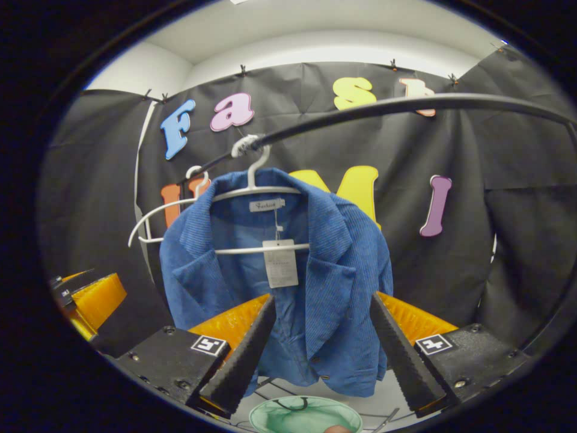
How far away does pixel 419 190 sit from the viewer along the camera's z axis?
63.8cm

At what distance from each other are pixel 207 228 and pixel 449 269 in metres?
0.993

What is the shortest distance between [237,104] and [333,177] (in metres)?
0.605

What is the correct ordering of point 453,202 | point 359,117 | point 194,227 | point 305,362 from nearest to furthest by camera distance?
point 359,117, point 194,227, point 305,362, point 453,202

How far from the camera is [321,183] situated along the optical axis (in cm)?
69.5

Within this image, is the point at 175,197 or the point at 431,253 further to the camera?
the point at 175,197

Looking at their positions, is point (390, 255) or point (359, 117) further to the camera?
point (390, 255)

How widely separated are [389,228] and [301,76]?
0.917m

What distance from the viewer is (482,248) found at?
569 mm

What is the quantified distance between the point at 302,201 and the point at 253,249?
10.9cm

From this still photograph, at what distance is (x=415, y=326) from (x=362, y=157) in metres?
0.723

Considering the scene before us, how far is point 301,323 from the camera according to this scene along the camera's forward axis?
30.7 centimetres

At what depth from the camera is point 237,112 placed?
740mm

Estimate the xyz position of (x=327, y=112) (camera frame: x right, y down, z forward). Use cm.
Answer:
(14.7, -50.8, 69.9)

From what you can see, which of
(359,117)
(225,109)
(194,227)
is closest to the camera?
(359,117)

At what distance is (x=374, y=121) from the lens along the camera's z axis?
0.668 m

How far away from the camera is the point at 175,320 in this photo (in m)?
0.268

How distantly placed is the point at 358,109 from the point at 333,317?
1.040 feet

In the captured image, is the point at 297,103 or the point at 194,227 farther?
the point at 297,103

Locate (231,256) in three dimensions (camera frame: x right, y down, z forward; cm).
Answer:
(-9.4, 7.2, 29.8)

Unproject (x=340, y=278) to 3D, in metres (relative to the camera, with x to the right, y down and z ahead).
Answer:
(0.073, 0.103, 0.259)

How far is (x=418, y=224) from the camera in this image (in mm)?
657

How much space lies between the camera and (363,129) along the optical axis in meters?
0.677
